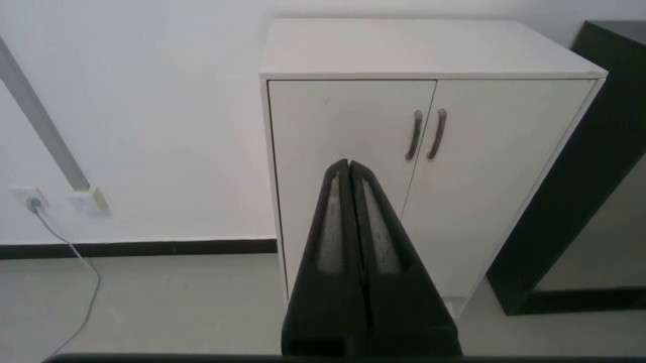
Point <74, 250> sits 47.3 inches from the camera.
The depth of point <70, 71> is 31.8 inches.
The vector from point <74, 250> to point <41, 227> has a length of 5.1 inches.
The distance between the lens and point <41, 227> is 45.6 inches.
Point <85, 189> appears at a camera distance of 40.9 inches.
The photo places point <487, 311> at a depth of 46.0 inches.
